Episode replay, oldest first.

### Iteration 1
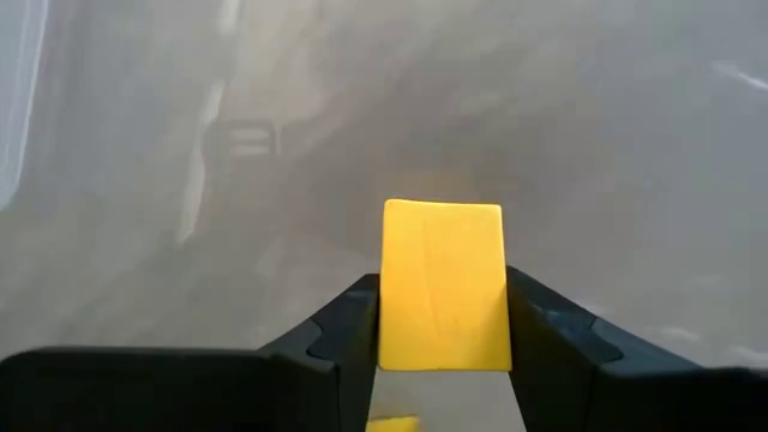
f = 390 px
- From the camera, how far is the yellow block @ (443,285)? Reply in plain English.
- Relative to the camera, the yellow block @ (443,285) sits at a depth of 0.088 m.

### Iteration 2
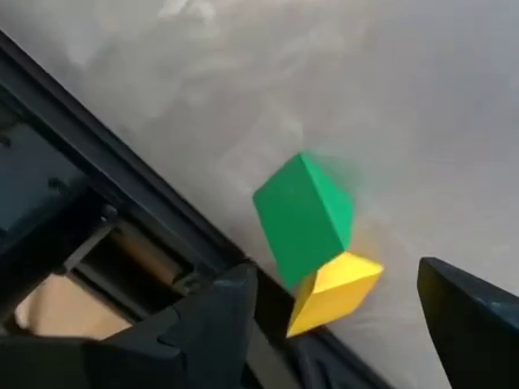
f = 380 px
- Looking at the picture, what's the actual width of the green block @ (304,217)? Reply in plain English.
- The physical width of the green block @ (304,217) comes out to 0.034 m.

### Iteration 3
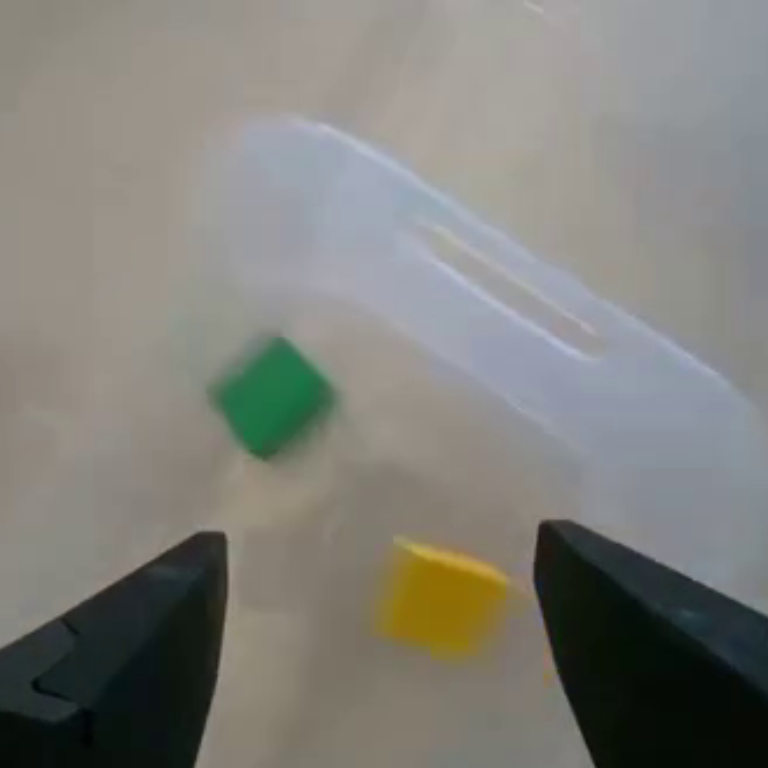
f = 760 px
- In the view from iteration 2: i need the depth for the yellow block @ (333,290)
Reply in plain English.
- Along the camera's viewing axis, the yellow block @ (333,290) is 0.147 m out.
